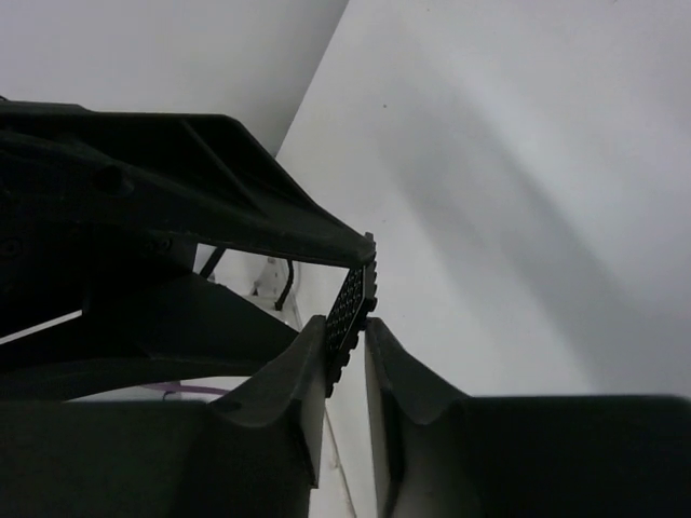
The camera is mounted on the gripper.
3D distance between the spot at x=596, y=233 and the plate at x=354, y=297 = 0.20 m.
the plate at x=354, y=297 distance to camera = 0.14 m.
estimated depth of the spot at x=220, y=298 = 0.18 m.
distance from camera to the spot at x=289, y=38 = 0.66 m.
